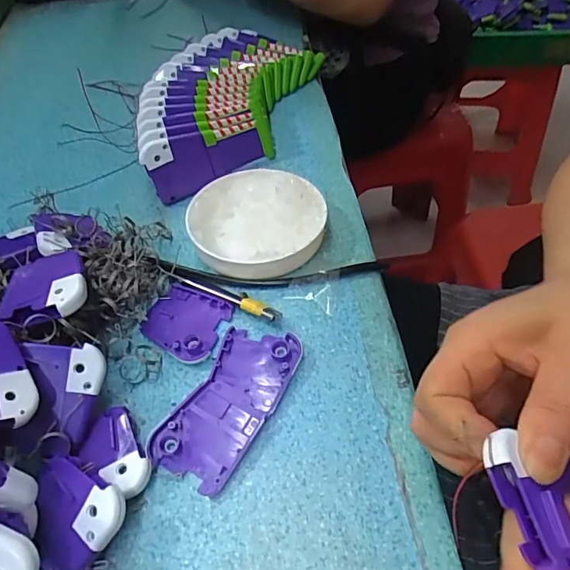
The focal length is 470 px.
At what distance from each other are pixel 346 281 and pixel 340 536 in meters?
0.17

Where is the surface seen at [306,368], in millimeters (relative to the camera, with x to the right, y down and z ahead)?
(14, 55, 309)

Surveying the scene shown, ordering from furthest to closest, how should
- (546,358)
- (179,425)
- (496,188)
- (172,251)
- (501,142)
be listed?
(501,142) → (496,188) → (172,251) → (179,425) → (546,358)

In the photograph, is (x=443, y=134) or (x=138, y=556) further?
(x=443, y=134)

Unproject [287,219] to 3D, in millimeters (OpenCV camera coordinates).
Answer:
(2, -51, 366)

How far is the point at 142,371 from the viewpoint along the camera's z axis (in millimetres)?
309

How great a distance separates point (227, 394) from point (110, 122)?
1.107 feet

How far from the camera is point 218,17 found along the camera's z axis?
0.68m

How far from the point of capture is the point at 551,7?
110.1 centimetres

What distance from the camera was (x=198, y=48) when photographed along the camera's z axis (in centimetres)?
51.4

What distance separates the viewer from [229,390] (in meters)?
0.29

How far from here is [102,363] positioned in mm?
273

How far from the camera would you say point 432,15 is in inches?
28.81

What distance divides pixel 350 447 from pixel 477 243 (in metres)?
0.58

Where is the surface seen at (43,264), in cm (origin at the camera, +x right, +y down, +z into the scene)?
(-16.4, -1.4, 31.3)

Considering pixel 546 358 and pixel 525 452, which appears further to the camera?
pixel 546 358

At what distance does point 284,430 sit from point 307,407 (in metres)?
0.02

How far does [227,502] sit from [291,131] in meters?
0.35

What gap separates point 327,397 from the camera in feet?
0.97

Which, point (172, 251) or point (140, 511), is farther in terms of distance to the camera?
point (172, 251)

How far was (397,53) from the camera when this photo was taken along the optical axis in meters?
0.72

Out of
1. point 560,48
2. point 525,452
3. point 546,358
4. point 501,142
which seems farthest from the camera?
point 501,142

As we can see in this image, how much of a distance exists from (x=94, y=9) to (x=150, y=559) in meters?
0.75
